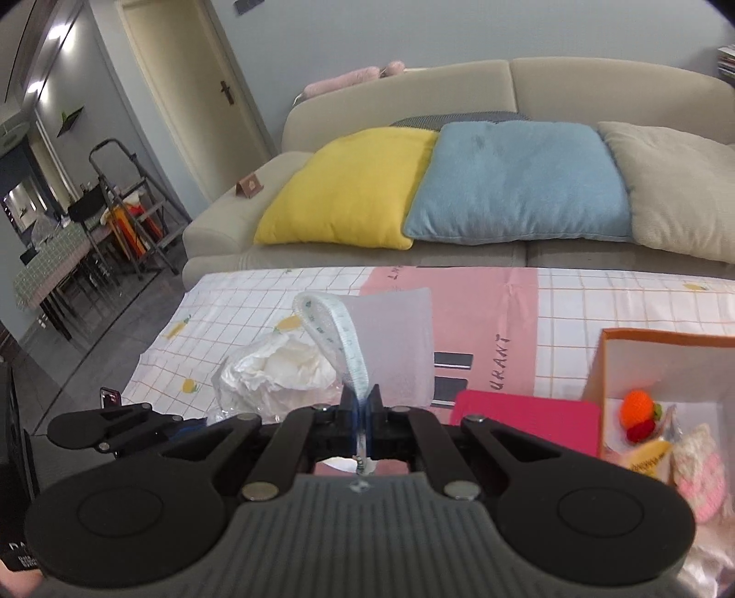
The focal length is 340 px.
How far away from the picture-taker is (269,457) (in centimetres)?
6.7

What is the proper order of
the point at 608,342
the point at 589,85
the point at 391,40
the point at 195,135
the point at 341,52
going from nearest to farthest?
1. the point at 608,342
2. the point at 589,85
3. the point at 391,40
4. the point at 341,52
5. the point at 195,135

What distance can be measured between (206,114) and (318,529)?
9.951ft

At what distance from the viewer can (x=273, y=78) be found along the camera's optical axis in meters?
1.368

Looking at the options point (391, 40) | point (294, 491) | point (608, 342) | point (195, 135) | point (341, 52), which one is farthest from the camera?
point (195, 135)

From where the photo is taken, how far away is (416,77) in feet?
3.416

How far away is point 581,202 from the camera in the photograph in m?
0.460

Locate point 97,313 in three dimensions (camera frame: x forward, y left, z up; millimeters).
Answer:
(2340, 2285, -31)

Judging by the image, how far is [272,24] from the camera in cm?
114.0

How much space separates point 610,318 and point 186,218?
2572mm

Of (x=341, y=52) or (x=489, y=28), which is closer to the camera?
(x=489, y=28)

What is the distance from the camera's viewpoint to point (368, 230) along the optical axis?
2.130 ft

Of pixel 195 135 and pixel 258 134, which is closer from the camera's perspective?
pixel 195 135

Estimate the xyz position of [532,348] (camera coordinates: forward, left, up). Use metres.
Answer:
(0.403, -0.219, -0.049)

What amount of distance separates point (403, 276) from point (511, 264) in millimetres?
197

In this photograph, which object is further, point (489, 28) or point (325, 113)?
point (325, 113)

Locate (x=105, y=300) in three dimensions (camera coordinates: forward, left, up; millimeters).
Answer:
(2491, 2322, 89)

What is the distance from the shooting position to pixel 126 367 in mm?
1553

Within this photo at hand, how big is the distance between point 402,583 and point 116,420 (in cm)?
22.3

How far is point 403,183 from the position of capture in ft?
2.175

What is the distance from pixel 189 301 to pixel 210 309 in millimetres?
125

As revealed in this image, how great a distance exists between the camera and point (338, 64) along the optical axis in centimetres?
121.9

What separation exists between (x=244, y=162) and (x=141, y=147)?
975 mm
